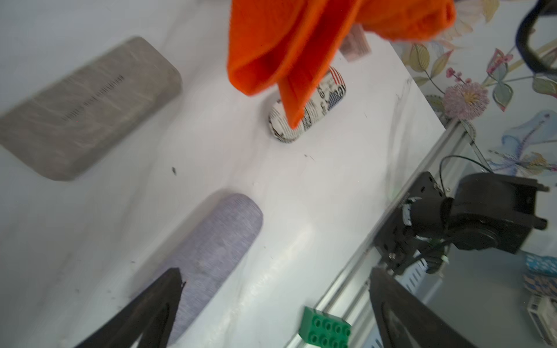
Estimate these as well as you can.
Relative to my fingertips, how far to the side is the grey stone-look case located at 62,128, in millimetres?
203 millimetres to the left, more or less.

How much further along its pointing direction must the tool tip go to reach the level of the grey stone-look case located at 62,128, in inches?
Approximately 4.7 inches.

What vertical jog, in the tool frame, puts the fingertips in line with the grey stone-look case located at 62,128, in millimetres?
Go 37 millimetres up.

